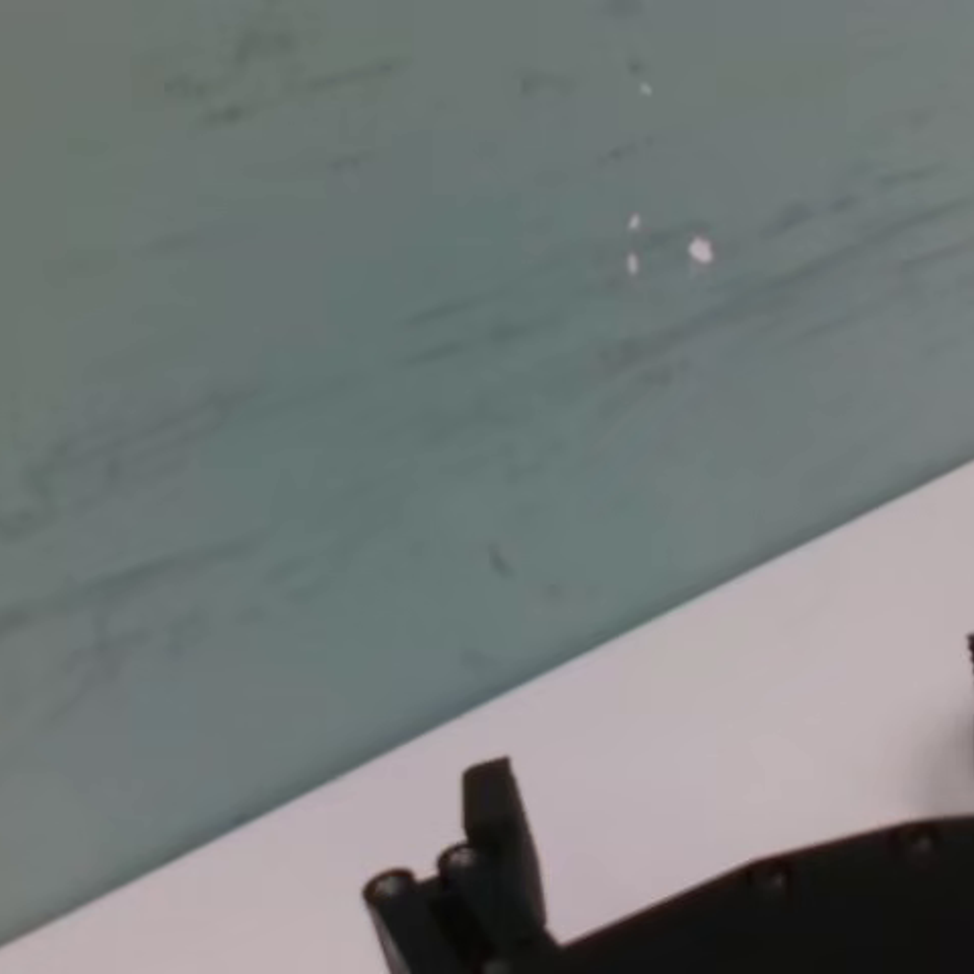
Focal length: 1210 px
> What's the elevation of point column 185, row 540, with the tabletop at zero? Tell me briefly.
It's 0.101 m up.
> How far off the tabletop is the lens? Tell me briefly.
It's 0.234 m up.
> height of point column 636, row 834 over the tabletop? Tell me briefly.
Its height is 0.000 m.
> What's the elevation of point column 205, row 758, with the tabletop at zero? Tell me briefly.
It's 0.027 m up.
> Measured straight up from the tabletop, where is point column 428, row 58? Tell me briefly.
It's 0.211 m up.
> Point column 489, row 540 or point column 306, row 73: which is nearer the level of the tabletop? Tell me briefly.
Point column 489, row 540 is lower.
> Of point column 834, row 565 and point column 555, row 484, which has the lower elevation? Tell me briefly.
Point column 834, row 565 is lower.
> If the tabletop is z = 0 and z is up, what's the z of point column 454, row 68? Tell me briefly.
It's 0.205 m up.
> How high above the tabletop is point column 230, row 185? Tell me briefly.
Its height is 0.196 m.
